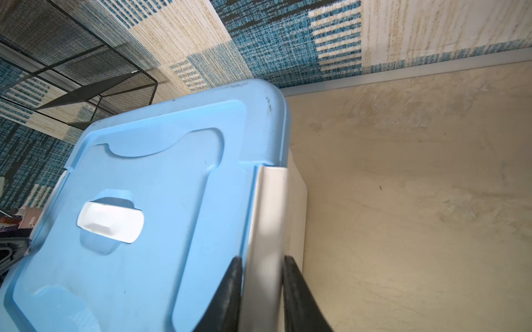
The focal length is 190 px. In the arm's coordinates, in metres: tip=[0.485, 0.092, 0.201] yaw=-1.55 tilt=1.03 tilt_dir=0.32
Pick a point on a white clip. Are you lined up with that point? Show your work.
White clip: at (269, 215)
Going straight down, the gripper lands at: (261, 270)
Error right in the picture ≈ 0.008 m
Error up in the picture ≈ 0.024 m
Picture right, in the arm's axes = (cos(yaw), sin(yaw)) = (cos(-1.55), sin(-1.55)) = (0.021, -1.000)
Picture up, in the arm's axes = (-sin(yaw), cos(yaw)) = (1.000, 0.021)
Move = error right × picture right + error up × picture up = 0.008 × (0.021, -1.000) + 0.024 × (1.000, 0.021) = (0.024, -0.007) m
Goal = tip + move = (0.485, 0.092) + (0.024, -0.007) = (0.509, 0.085) m
Distance to move = √(0.024² + (-0.007)²) = 0.025 m
Lined up (within 0.02 m)? 0.025 ≥ 0.02, so no
